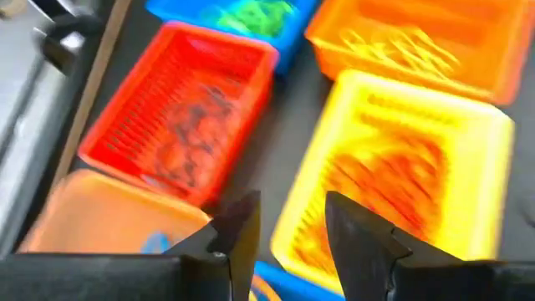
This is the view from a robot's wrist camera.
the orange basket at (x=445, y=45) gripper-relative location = right by 16.8 cm; up by 6.5 cm; forward by 19.8 cm
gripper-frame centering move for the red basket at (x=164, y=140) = left by 11.8 cm; down by 2.6 cm
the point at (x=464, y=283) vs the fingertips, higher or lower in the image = lower
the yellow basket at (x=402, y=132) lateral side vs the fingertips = right
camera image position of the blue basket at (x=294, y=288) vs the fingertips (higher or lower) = lower
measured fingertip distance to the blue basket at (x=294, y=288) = 8.1 cm
